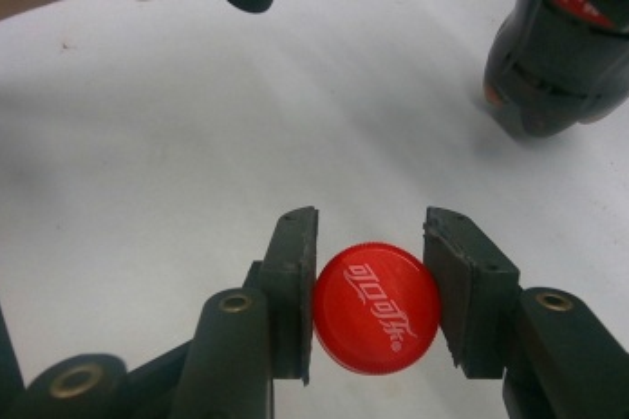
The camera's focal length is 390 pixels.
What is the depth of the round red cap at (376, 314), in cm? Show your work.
True span ~ 2.9 cm
Edges: (376, 242), (376, 372)
Span in pixels = 372 - 242 = 130 px
Distance from the camera = focal length * true span / span in pixels = 390 * 2.9 / 130 = 8.7 cm
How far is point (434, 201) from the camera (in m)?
0.198
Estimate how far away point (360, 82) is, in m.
0.229
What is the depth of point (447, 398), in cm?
16.4
